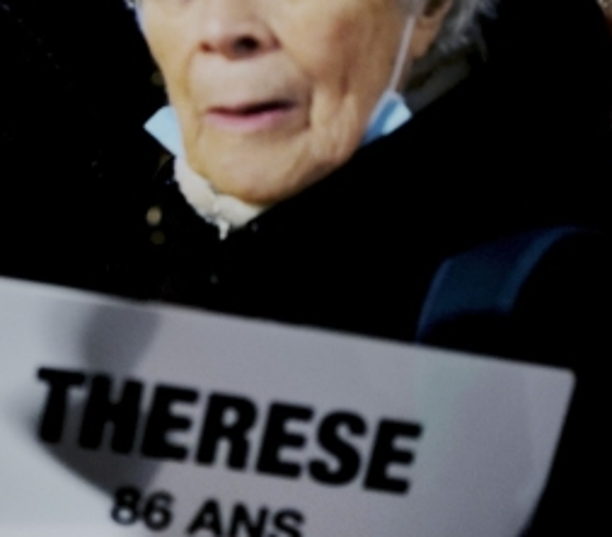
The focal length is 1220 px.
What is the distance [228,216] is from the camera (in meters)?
1.36

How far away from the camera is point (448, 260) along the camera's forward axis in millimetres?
1225

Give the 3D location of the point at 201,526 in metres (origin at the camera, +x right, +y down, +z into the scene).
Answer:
(-0.10, 0.24, 1.14)

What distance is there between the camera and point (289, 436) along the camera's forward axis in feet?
3.69

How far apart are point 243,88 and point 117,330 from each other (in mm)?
323

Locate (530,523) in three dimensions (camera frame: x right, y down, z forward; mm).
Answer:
(206, 237, 1170)

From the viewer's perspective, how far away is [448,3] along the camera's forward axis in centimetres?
136

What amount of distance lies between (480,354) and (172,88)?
45cm

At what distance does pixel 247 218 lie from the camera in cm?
135

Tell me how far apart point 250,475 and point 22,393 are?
22 centimetres

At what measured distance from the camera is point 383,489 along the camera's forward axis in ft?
3.76

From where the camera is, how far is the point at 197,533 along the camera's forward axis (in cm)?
115

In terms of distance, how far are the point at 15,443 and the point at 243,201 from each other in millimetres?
384

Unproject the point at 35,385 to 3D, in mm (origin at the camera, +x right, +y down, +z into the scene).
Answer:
(-245, 107, 1091)

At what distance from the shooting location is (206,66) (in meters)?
1.29

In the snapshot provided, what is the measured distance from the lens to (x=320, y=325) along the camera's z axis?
4.18ft
